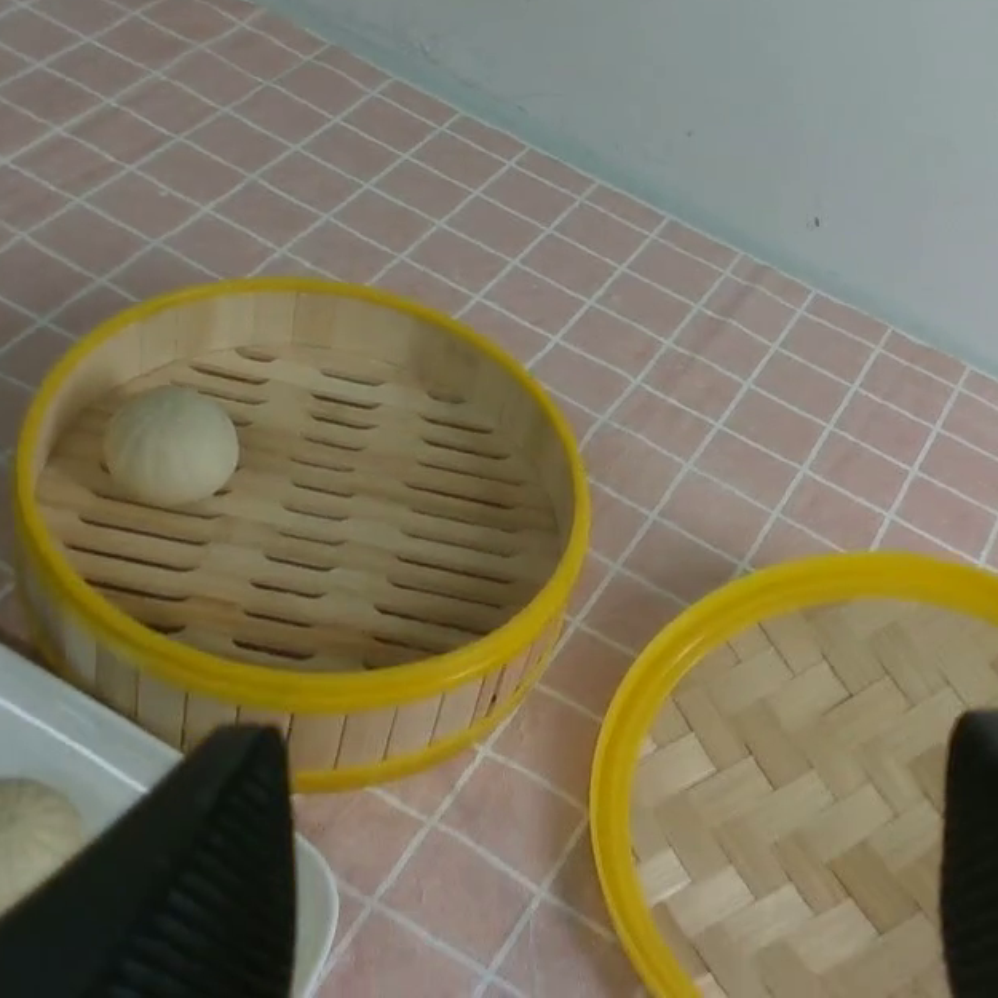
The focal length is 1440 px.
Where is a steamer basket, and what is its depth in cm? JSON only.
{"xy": [329, 604], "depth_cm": 57.7}
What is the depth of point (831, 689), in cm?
59.1
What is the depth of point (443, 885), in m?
0.527
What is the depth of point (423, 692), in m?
0.518
